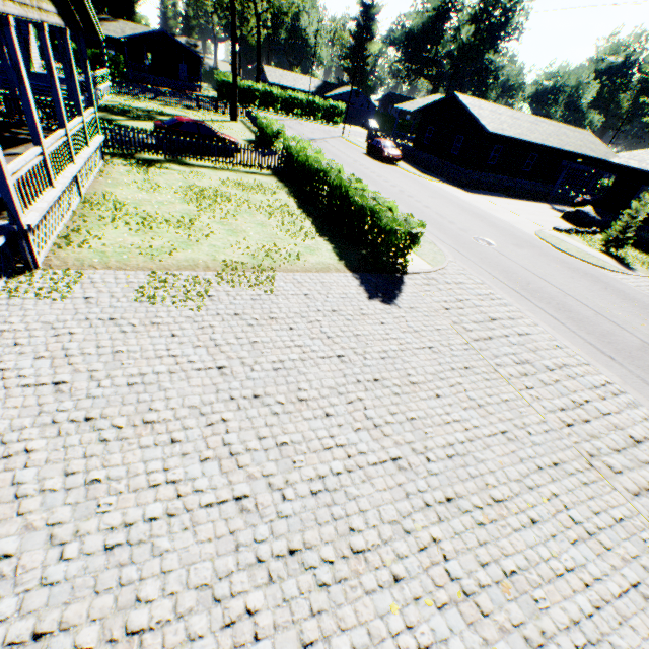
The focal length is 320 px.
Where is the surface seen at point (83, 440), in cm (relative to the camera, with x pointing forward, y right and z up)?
(459, -340, -164)

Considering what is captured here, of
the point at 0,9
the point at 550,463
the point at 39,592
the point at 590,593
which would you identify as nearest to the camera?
the point at 39,592

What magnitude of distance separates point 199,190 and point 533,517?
50.4 ft

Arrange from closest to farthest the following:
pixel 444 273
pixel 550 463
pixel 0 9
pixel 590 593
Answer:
1. pixel 590 593
2. pixel 550 463
3. pixel 0 9
4. pixel 444 273

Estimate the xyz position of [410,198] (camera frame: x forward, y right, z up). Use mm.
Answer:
(21266, 5615, 8274)

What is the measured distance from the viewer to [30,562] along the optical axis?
3.46 meters

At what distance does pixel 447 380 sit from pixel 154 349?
6.13 m

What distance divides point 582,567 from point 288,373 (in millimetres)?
5311

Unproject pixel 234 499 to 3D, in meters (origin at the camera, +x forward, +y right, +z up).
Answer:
(4.36, -1.21, -2.35)

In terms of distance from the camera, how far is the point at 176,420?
16.8 ft

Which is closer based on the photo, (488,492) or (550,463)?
(488,492)

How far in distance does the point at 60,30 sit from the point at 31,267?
28.3ft

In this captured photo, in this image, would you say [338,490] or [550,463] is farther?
[550,463]

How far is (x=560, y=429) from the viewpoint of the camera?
6.68m

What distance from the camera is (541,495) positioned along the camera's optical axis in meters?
5.35

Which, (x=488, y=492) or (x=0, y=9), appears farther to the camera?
(x=0, y=9)

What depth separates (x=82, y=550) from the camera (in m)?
3.62

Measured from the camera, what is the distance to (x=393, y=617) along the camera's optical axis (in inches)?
145

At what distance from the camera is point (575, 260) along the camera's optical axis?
56.3 ft

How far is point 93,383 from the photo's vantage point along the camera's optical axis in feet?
17.6

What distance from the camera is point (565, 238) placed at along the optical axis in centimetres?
2038

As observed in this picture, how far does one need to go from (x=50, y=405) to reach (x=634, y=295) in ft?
67.1

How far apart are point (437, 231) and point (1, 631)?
17671 mm
